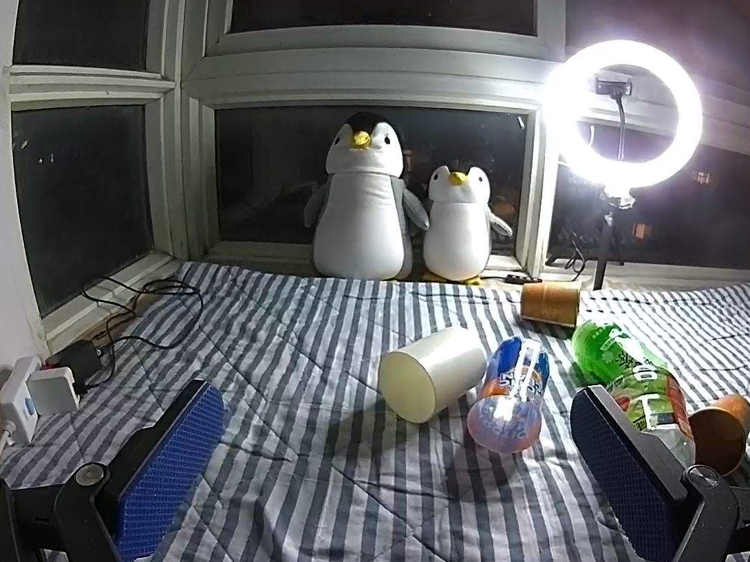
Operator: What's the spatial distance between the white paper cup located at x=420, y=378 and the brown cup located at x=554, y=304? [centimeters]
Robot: 27.2
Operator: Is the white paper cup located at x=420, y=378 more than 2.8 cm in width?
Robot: yes
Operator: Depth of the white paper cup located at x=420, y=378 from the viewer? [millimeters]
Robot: 365
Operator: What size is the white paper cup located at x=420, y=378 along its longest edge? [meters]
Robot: 0.109
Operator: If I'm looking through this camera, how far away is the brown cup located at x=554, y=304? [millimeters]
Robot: 550
